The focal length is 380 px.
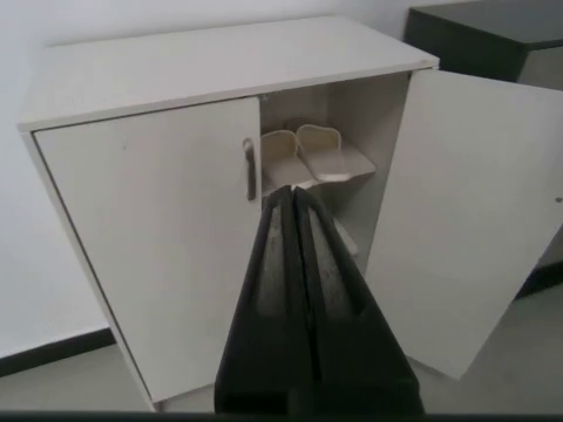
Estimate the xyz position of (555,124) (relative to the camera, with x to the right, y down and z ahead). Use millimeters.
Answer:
(334, -105, 488)

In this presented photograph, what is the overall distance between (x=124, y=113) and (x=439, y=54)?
0.587 meters

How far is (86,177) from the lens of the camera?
16.38 inches

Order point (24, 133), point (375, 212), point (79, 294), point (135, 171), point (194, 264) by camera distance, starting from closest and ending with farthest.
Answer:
point (24, 133) → point (135, 171) → point (194, 264) → point (375, 212) → point (79, 294)

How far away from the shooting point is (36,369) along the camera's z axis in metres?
0.956

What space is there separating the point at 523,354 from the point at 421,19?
92.0cm

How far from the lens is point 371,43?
1.832ft

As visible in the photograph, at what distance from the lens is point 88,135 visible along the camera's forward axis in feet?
1.284

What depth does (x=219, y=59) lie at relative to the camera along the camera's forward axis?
50.1 centimetres

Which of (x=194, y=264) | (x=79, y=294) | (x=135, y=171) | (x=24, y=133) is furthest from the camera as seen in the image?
(x=79, y=294)

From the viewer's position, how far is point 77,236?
0.457m

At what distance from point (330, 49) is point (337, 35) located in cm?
7.8

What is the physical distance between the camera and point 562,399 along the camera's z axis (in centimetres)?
101.0

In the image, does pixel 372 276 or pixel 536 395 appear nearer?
pixel 372 276

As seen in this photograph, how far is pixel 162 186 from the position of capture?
1.513 ft

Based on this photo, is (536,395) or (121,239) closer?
(121,239)

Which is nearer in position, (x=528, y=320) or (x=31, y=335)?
(x=31, y=335)

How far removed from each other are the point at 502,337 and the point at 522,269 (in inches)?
24.38

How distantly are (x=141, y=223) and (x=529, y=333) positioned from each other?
115.1 cm

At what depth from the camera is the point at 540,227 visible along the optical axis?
565 millimetres

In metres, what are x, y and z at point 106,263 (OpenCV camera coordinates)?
(-0.232, 0.069, 0.496)

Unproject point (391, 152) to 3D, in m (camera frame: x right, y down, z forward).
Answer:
(0.177, -0.094, 0.639)

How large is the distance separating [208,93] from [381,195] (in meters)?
0.393
